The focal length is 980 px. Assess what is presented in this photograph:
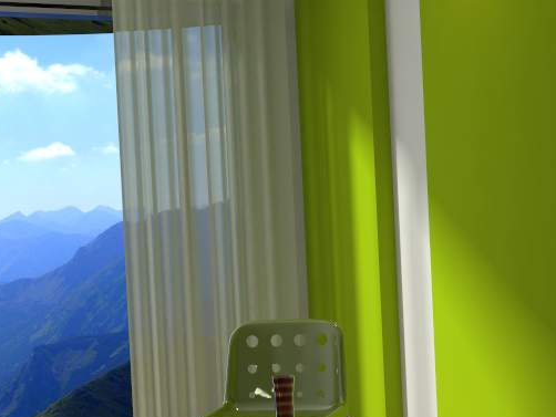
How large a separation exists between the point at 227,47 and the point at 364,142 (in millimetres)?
1030

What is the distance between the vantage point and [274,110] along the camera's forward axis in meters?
5.74

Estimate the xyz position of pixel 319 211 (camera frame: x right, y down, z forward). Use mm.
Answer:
(239, 22, 5718)

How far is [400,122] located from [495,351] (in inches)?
55.2

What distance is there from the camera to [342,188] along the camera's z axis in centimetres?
544

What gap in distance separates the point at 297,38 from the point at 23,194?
20.3ft

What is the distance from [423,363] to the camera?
16.0ft

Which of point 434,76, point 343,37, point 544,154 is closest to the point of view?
point 544,154

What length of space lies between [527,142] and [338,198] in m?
1.68

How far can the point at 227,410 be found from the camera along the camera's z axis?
3.61 m

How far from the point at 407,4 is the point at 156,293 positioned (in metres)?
2.00

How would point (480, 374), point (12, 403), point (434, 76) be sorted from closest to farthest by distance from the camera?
point (480, 374)
point (434, 76)
point (12, 403)

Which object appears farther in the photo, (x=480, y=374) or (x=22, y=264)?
(x=22, y=264)

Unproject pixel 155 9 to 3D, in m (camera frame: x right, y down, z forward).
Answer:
(-0.68, -1.10, 5.50)

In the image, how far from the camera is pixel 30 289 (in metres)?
11.2

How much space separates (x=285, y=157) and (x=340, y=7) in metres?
0.90

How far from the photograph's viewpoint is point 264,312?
5662mm

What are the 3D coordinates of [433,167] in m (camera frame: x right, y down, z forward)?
(0.72, -0.19, 4.59)

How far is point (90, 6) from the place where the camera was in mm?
5481

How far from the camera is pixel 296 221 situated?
5.89 m

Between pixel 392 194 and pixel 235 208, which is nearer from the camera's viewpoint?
pixel 392 194

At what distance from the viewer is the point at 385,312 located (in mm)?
5078
